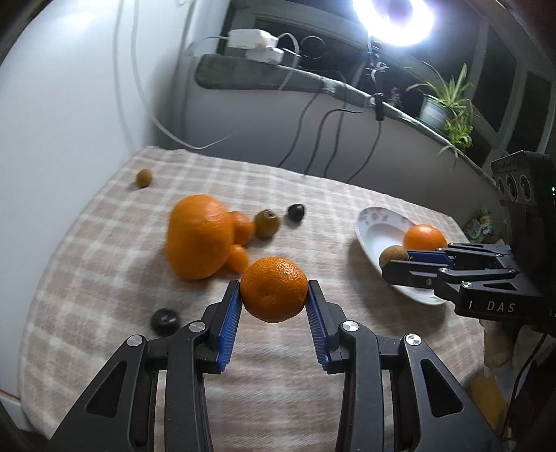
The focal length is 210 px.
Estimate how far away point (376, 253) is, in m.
0.265
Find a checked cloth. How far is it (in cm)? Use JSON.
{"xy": [111, 264], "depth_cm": 16.4}
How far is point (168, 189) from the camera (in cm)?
27.2
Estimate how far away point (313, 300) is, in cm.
10.0
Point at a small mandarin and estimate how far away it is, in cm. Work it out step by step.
Location: (274, 289)
Edge pixels: (239, 289), (307, 289)
Size in the image = 307 - 239 = 68 px
Physical size ≈ 3.5 cm
Distance from the camera = focal length · physical size / size in the image = 210 · 3.5 / 68 = 10.8 cm
